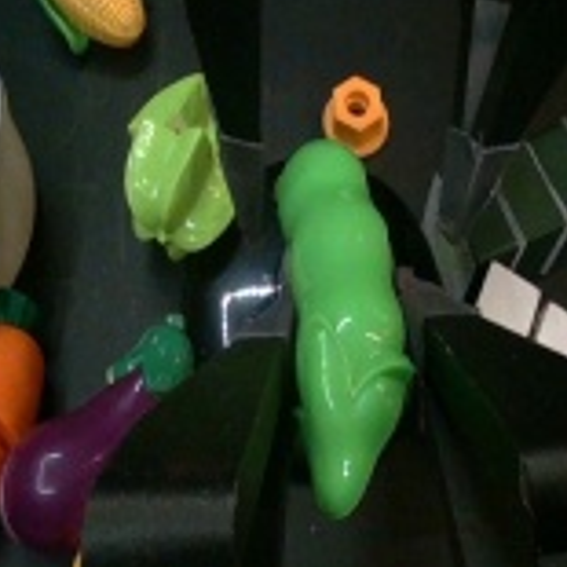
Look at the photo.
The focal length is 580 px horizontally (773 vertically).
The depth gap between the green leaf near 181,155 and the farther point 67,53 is 0.079 metres.
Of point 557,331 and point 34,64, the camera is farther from point 34,64.
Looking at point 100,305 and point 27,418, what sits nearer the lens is point 27,418.
